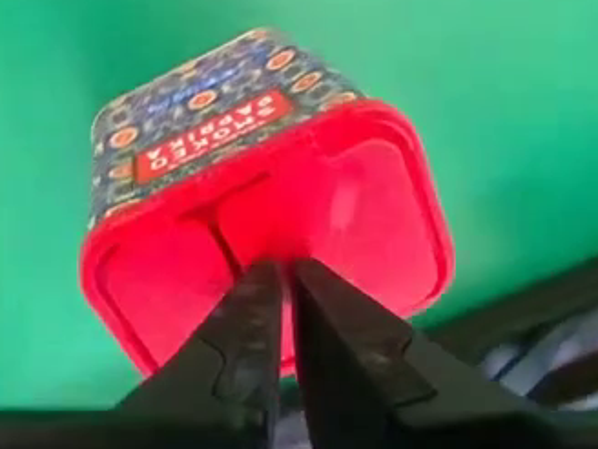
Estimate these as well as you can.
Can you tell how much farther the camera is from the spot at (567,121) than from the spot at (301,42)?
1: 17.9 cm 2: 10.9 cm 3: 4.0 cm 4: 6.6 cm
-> 3
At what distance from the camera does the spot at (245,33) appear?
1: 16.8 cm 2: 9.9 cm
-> 1
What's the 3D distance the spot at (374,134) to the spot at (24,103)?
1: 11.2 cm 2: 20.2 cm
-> 1
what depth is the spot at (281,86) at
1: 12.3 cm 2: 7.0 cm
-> 1
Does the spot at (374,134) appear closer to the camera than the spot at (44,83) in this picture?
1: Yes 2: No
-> 1
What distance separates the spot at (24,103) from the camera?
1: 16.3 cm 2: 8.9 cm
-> 1
